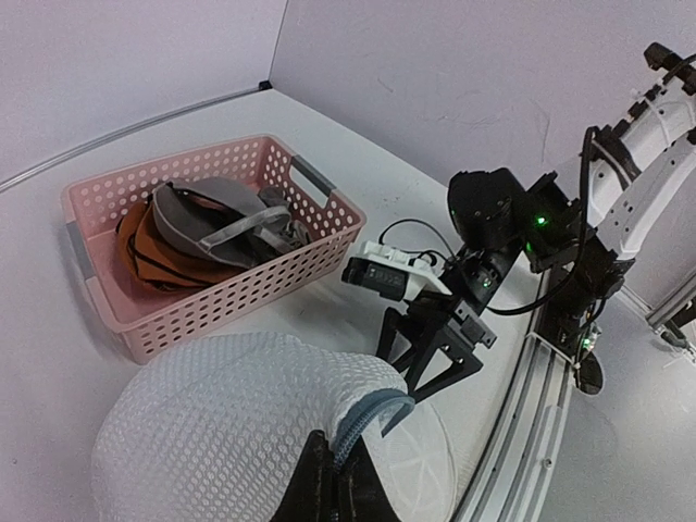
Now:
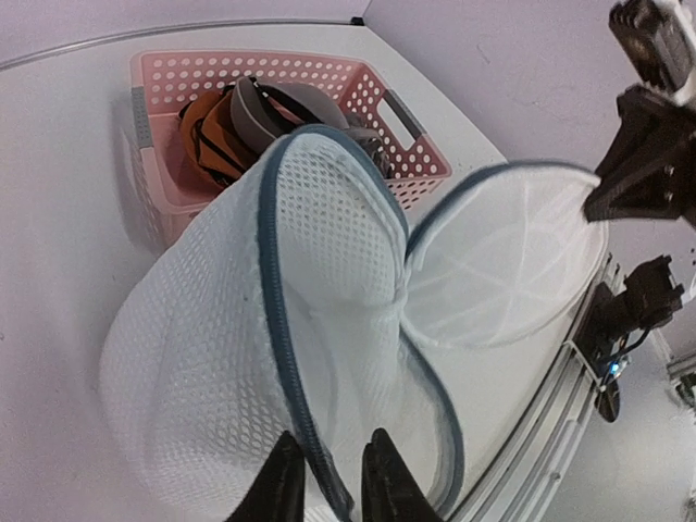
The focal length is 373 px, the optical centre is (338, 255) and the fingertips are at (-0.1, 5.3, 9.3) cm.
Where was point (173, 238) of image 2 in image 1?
[134, 348]
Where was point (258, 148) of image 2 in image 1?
[188, 251]
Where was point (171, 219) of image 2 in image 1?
[125, 334]
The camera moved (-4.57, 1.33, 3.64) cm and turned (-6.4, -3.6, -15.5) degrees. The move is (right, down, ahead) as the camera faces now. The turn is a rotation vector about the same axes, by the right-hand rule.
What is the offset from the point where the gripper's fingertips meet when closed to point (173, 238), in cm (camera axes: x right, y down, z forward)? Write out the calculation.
In image 1: (134, 348)
Lens distortion: too large to triangulate
Depth ≈ 25.6 cm
Right of the camera ≈ -12.2 cm
Down from the camera ≈ -1.2 cm
From the fingertips = (right, down, depth) - fingertips = (-12.2, -1.2, 25.6) - (-0.1, 5.3, 9.3) = (-12.1, -6.5, 16.3) cm
Would closing now pinch that exact spot? no
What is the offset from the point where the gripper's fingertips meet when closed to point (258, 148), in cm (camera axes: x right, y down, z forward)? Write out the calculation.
In image 1: (188, 251)
Lens distortion: too large to triangulate
Depth ≈ 30.9 cm
Right of the camera ≈ -7.0 cm
Down from the camera ≈ -9.3 cm
From the fingertips = (right, down, depth) - fingertips = (-7.0, -9.3, 30.9) - (-0.1, 5.3, 9.3) = (-6.9, -14.6, 21.6) cm
Would closing now pinch that exact spot? no
